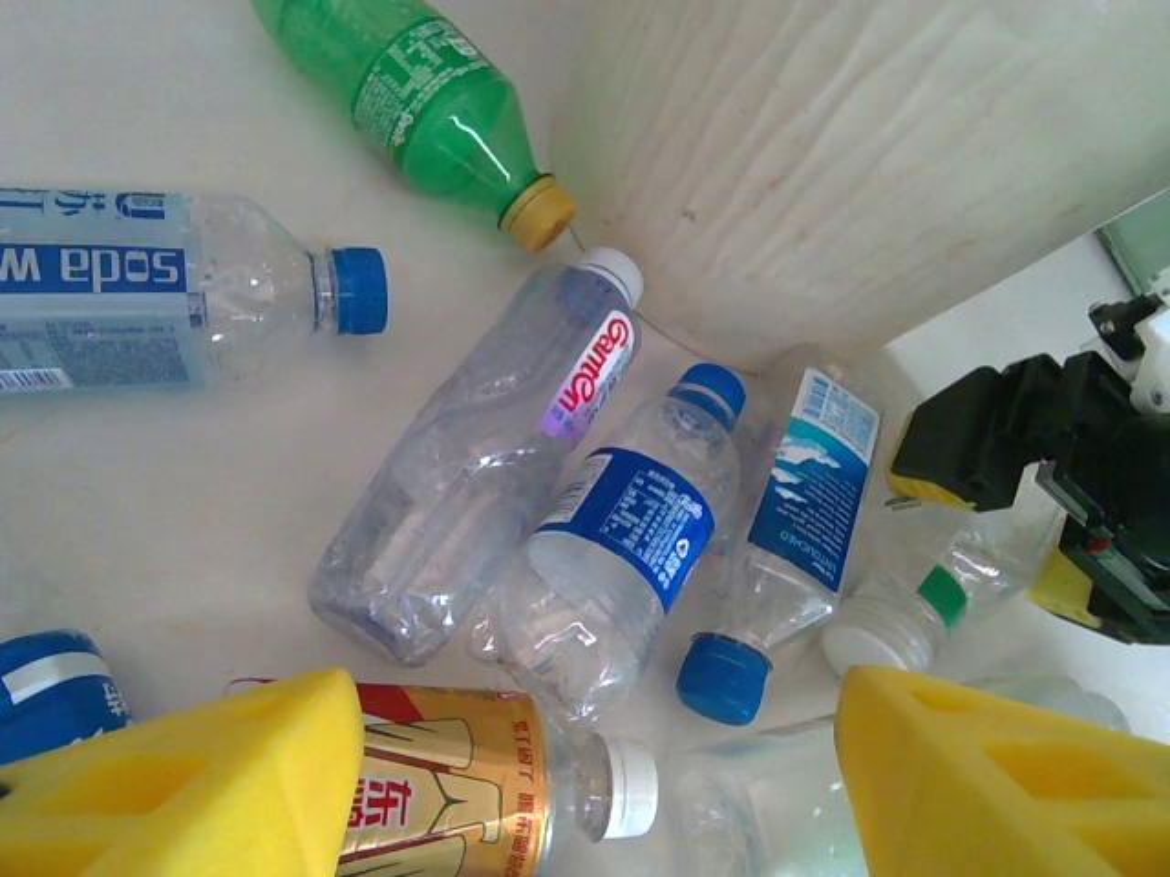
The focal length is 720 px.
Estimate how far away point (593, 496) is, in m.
0.250
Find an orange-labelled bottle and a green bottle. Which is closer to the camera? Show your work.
Orange-labelled bottle: at (448, 788), depth ~ 19.4 cm
Green bottle: at (412, 83), depth ~ 28.1 cm
Depths: 19.4 < 28.1
Closer: orange-labelled bottle
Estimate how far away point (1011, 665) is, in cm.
35.0
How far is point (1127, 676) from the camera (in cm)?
37.5
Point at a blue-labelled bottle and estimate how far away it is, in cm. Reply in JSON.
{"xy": [622, 550], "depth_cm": 23.6}
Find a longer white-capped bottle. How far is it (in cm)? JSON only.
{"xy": [485, 466], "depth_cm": 24.0}
